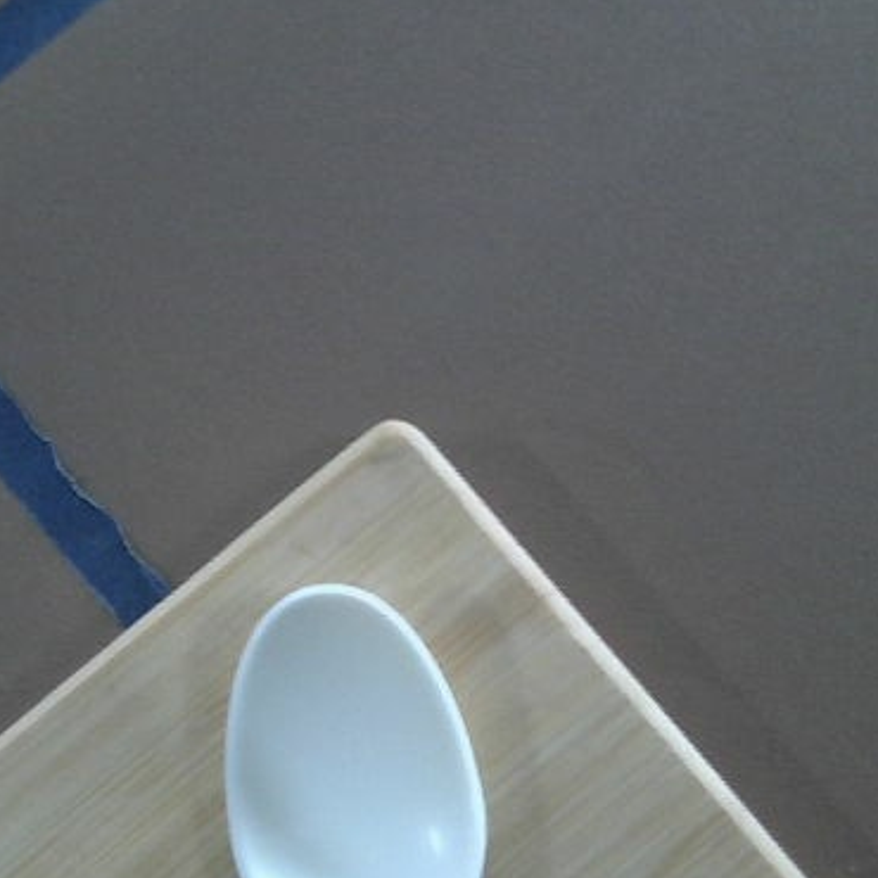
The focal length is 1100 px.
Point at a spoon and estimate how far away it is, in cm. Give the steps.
Pixel: (357, 819)
Endpoints: (236, 856), (482, 856)
Size in pixels = 482 - 236 = 246 px
Real size ~ 3.3 cm
Depth = focal length * real size / size in pixels = 1100 * 3.3 / 246 = 14.8 cm
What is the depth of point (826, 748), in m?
0.169
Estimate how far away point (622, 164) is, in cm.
17.7
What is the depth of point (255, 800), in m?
0.150
